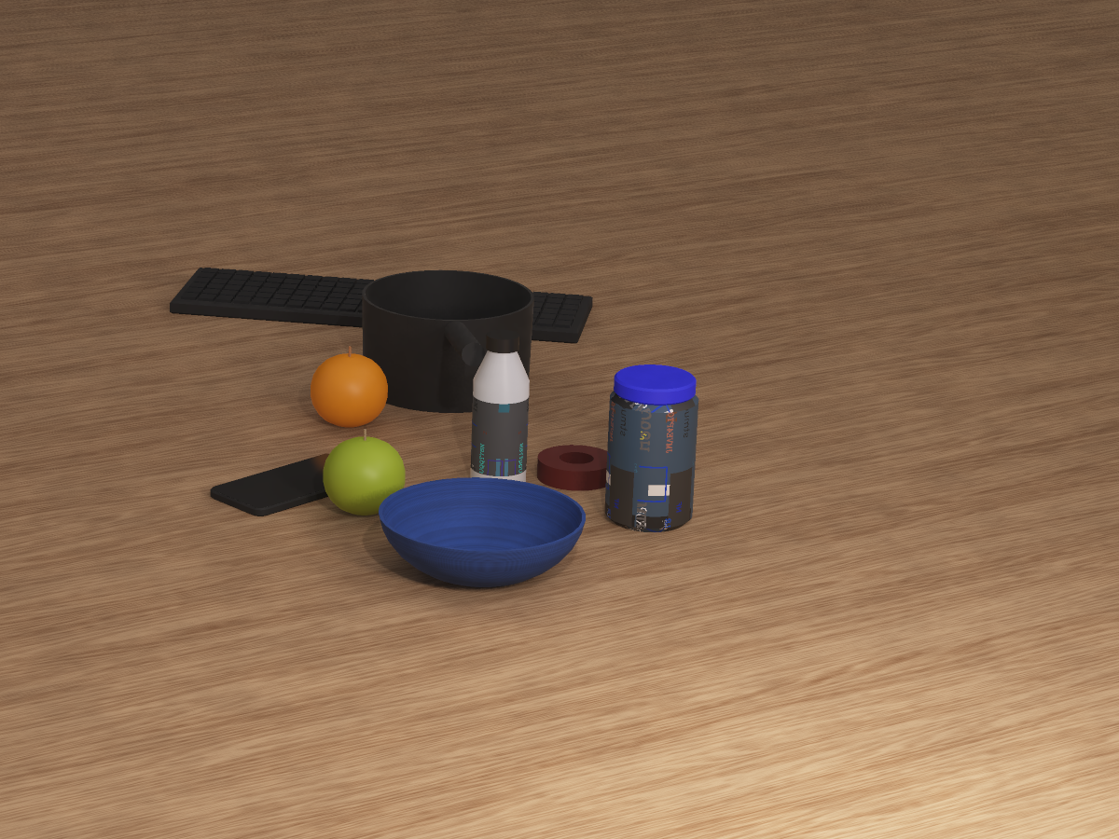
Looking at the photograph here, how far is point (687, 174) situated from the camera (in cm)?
406.3

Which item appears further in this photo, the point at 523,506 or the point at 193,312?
the point at 193,312

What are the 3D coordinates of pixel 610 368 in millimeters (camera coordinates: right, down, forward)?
(52, -52, 3323)

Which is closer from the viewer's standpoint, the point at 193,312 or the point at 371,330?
the point at 371,330

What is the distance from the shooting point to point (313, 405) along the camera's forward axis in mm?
3113

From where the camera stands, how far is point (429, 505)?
2.837 m

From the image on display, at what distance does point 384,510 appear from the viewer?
9.129 ft

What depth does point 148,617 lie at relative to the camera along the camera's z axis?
266.5cm

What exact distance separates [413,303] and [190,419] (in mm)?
293

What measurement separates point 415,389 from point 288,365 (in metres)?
0.183

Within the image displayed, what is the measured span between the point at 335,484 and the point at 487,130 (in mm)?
1431

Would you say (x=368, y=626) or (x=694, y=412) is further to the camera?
(x=694, y=412)

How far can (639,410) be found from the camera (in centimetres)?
284.9

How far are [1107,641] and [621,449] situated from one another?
46.3 cm

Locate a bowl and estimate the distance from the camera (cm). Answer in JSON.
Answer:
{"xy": [481, 529], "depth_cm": 284.3}

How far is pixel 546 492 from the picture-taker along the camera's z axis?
2.834 meters

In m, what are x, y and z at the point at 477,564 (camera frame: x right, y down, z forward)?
(-0.067, 0.120, 2.697)

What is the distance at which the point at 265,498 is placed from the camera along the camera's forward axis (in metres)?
2.911
